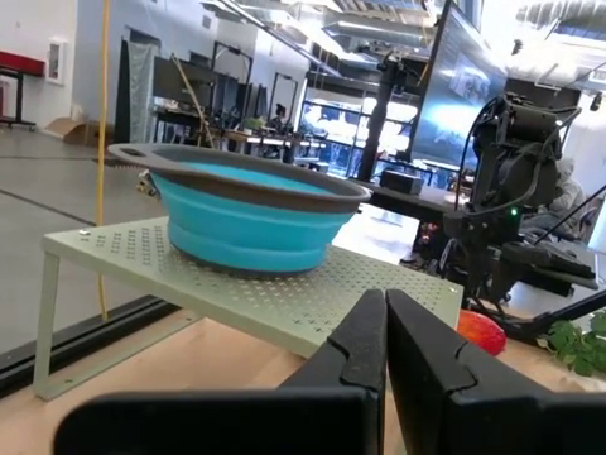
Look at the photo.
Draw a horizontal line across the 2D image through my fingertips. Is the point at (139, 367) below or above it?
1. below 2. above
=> 1. below
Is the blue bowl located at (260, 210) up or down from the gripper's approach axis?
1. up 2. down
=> 2. down
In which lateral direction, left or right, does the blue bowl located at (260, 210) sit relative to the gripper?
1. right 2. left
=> 2. left
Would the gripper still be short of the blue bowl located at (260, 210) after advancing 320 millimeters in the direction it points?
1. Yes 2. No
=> 2. No
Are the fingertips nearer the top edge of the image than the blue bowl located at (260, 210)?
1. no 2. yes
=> 1. no
